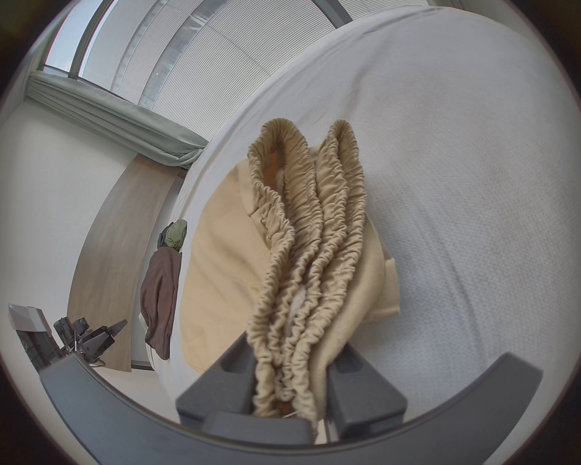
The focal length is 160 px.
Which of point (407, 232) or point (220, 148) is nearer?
point (407, 232)

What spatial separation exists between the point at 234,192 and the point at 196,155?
1.27 metres

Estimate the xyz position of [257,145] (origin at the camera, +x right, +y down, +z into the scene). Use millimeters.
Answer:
(-18, -50, 81)

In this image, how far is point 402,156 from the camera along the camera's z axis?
85mm

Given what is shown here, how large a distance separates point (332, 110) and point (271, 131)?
124mm

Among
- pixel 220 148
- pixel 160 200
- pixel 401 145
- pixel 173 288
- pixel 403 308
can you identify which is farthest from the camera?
pixel 160 200

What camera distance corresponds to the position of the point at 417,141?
79 mm

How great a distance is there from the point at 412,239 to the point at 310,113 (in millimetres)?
202

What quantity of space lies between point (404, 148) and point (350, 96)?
0.11 metres

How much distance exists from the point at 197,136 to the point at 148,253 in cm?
94.1

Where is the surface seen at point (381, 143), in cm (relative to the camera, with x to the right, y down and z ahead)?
(6.9, -6.8, 9.9)

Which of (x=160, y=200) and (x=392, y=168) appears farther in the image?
(x=160, y=200)

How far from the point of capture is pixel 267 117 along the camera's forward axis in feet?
0.96

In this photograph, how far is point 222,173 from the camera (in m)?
0.35

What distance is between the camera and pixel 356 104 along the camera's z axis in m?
0.13

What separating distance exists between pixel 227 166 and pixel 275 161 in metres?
0.31

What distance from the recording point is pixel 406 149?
3.32 inches

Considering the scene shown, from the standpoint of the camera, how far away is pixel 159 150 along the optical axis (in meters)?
0.89

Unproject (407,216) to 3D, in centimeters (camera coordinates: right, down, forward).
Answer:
(6.6, -0.9, 7.6)

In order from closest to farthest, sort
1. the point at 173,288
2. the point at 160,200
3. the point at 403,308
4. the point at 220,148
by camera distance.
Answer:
the point at 403,308
the point at 173,288
the point at 220,148
the point at 160,200

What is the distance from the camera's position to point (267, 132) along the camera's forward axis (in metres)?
0.08

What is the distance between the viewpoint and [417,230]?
0.07m
